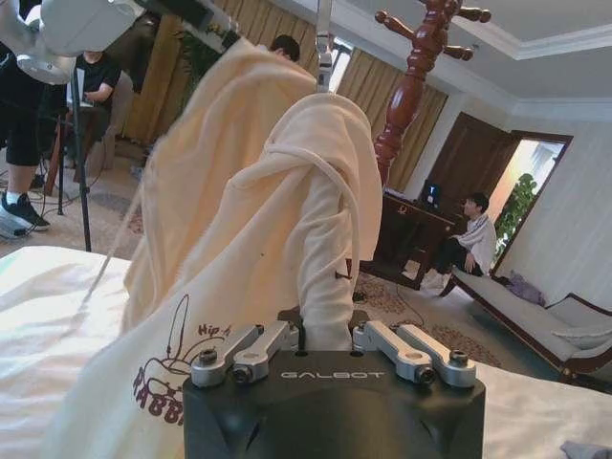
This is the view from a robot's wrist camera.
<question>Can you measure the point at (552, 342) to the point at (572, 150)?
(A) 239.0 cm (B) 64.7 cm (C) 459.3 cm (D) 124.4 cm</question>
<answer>A</answer>
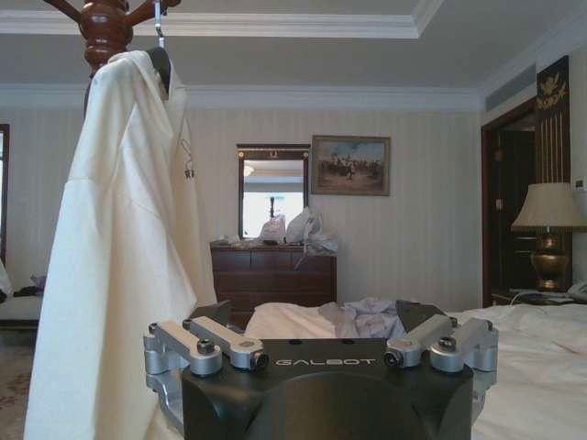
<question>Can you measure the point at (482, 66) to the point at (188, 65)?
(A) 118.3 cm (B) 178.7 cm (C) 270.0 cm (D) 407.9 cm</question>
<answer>C</answer>
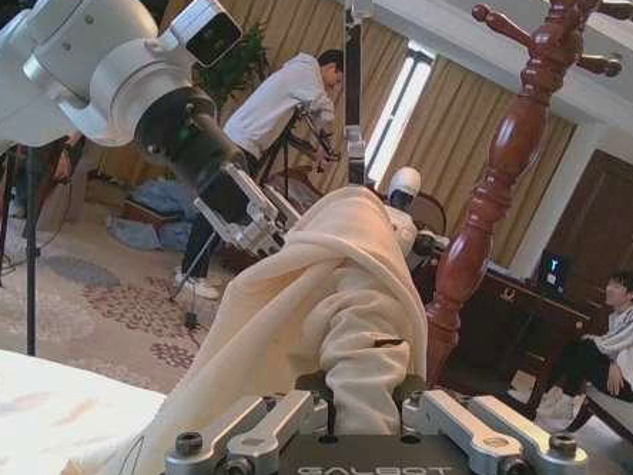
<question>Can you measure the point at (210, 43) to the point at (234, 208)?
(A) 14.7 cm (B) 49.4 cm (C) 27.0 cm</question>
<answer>A</answer>
